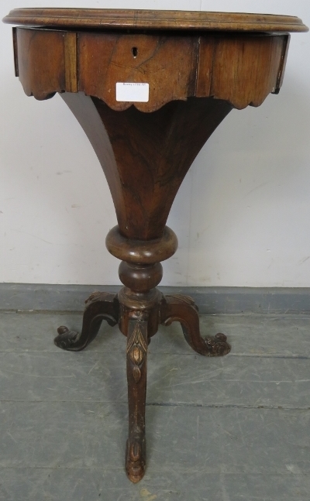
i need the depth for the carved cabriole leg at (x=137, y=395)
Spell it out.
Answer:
one hundred twenty-two centimetres
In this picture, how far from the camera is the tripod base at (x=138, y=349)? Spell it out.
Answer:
one hundred twenty-three centimetres
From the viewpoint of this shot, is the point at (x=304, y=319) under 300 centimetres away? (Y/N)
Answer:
Y
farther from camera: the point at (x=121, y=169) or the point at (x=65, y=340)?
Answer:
the point at (x=65, y=340)
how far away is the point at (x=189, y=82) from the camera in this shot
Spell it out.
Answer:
ninety-seven centimetres
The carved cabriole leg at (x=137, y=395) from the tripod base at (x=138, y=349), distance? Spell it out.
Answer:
seven centimetres
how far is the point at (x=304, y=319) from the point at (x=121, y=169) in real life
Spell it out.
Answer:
sixty-two centimetres
